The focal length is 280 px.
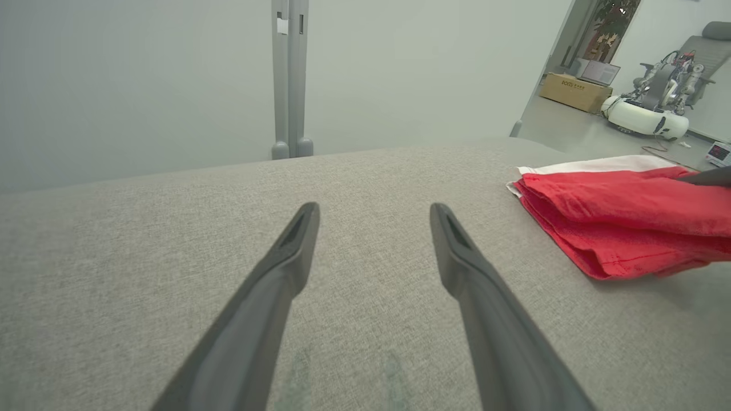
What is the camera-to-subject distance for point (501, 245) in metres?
0.238

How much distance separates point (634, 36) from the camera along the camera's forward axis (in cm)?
268.6

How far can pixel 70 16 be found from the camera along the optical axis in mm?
341

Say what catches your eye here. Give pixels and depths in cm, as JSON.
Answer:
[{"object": "grey post", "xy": [292, 80], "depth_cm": 56.1}, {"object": "cardboard box", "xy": [574, 91], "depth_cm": 266.2}, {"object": "pale wall", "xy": [142, 85], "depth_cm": 43.3}, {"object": "garment", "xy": [623, 228], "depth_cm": 24.7}, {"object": "counter", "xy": [171, 228], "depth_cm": 19.5}]

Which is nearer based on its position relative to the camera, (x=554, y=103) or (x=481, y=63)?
(x=481, y=63)

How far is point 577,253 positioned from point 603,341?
84 mm

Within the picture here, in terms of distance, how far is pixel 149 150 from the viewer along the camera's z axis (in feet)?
1.625

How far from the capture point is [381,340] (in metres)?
0.153

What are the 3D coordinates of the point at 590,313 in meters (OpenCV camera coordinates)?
(0.160, 0.083, 0.193)

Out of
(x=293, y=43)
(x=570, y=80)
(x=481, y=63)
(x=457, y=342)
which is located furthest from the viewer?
(x=570, y=80)

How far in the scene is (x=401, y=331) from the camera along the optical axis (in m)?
0.158

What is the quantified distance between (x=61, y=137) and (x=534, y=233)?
66.1 cm

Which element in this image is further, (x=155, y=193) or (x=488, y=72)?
(x=488, y=72)

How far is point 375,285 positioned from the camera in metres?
0.182

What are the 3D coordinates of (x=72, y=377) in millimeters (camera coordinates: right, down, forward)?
(-130, 79, 113)

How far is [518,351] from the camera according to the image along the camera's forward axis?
60 mm

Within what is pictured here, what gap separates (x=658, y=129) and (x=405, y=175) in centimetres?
302.0

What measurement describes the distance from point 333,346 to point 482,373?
0.326ft
